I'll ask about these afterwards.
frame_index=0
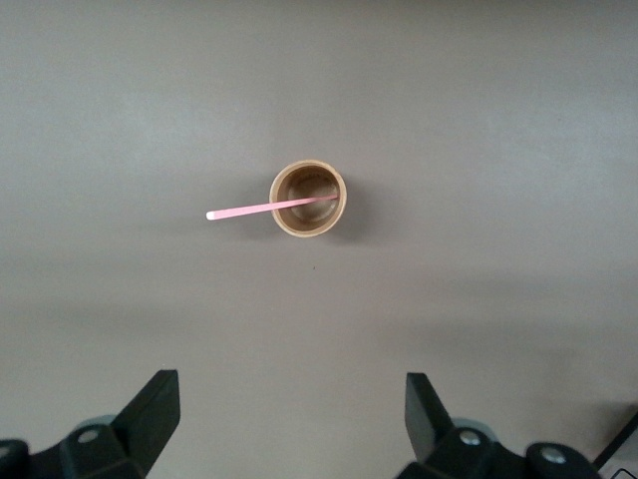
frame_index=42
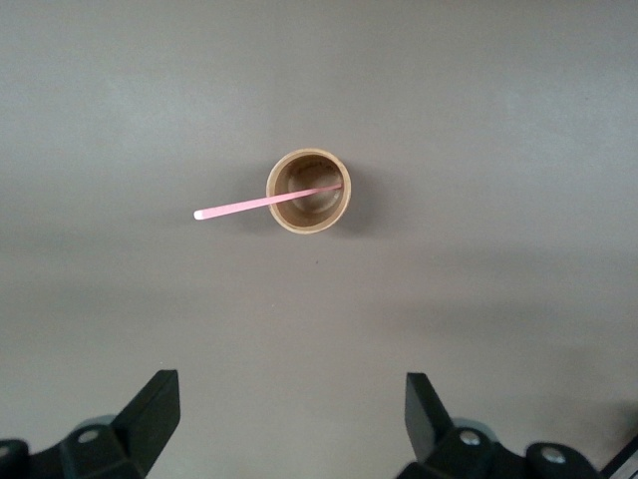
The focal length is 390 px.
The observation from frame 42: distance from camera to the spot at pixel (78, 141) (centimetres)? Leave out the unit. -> 49.9
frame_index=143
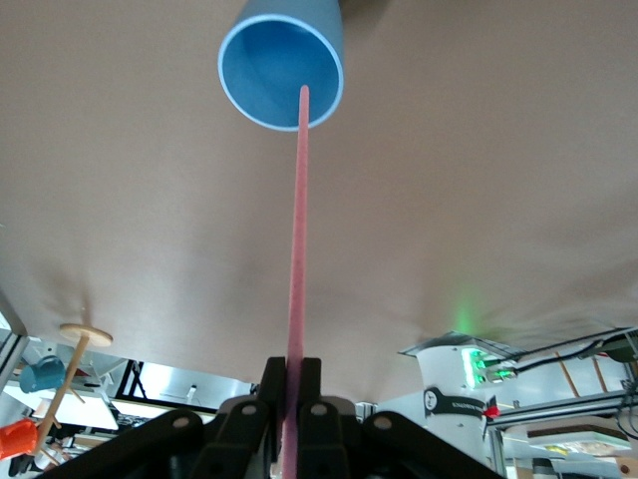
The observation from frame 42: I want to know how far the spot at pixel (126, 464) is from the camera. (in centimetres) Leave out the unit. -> 9.0
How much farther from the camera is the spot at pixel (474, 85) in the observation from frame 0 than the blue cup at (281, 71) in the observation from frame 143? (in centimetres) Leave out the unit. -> 21.7
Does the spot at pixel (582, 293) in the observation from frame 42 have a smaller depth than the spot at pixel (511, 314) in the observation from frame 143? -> Yes
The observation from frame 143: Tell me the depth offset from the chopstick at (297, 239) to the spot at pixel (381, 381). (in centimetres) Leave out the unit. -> 97.6
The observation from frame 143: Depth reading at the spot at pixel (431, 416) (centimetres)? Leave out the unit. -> 83.1
